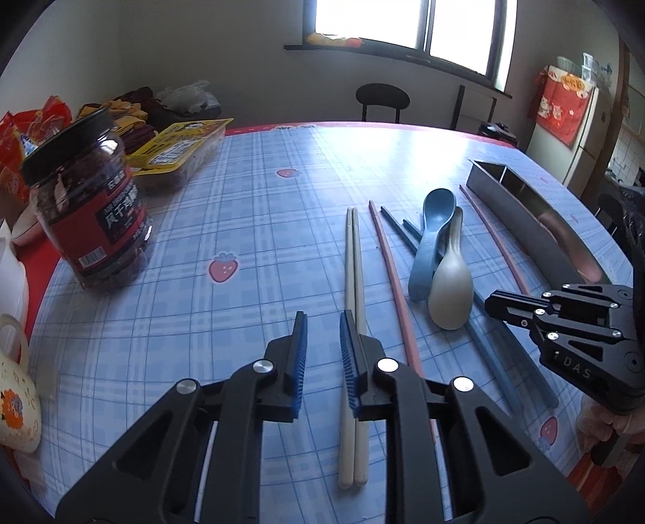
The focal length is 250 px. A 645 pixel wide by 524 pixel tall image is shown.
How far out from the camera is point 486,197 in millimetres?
273

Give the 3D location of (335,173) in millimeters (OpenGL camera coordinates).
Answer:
(16, 105, -295)

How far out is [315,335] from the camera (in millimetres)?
151

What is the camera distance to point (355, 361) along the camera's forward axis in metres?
0.082

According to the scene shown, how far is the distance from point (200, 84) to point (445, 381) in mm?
1060

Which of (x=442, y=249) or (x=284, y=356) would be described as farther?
(x=442, y=249)

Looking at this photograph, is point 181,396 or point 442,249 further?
point 442,249

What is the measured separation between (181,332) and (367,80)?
128.6cm

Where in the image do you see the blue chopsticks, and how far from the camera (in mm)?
(480, 347), 143 mm

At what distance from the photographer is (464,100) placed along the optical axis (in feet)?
3.683

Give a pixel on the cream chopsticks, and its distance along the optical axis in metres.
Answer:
(360, 302), 0.167 metres

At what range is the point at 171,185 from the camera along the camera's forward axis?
0.828 ft

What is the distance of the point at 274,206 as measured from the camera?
0.242m

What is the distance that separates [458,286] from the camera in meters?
0.155

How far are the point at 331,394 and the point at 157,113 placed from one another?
3.072 feet

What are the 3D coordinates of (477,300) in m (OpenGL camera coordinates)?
(0.125, -0.033, -0.170)

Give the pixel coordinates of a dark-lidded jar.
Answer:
(87, 210)

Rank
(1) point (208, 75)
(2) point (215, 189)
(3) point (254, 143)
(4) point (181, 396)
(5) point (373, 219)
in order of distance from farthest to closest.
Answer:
1. (1) point (208, 75)
2. (3) point (254, 143)
3. (2) point (215, 189)
4. (5) point (373, 219)
5. (4) point (181, 396)

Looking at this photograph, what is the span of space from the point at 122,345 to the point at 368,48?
1338mm

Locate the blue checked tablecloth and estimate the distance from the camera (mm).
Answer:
(258, 194), 256 mm

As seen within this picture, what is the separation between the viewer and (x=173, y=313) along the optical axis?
0.500ft
